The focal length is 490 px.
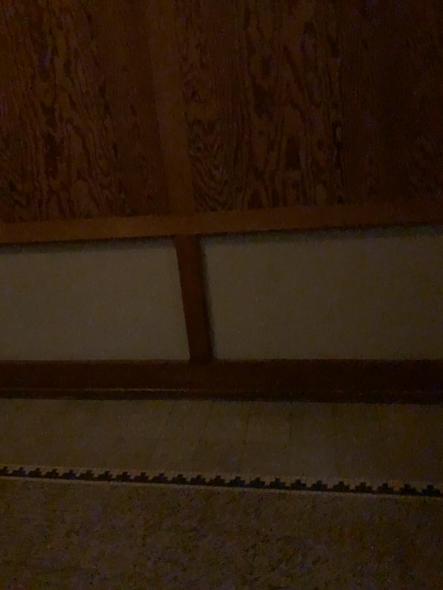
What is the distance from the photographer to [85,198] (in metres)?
2.29

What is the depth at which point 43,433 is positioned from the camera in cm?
239

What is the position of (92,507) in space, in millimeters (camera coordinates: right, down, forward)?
(-498, 851, 1912)

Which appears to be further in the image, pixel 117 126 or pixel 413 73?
pixel 117 126

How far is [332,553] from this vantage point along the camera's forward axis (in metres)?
1.63

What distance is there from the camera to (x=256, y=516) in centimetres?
180

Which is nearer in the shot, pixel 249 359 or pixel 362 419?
pixel 362 419

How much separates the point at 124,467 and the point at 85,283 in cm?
92

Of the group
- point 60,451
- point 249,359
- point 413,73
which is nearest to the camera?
point 413,73

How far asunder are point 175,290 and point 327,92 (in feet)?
3.67

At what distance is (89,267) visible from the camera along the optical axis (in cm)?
245

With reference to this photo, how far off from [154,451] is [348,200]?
1389 mm

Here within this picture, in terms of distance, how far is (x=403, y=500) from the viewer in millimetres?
1807

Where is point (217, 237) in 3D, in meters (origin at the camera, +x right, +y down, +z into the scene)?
(-0.02, -0.24, 2.26)

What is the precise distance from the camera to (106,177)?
2232 millimetres

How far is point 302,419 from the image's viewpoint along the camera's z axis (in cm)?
233

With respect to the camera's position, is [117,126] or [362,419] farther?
[362,419]

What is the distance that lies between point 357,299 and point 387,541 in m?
1.01

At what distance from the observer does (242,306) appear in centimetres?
239

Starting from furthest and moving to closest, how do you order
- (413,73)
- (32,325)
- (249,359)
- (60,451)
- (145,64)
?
(32,325) → (249,359) → (60,451) → (145,64) → (413,73)

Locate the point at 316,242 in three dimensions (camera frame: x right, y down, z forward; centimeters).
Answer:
(43, -21, 221)

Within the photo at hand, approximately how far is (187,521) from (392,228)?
4.75 feet

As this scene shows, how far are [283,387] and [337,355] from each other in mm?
309
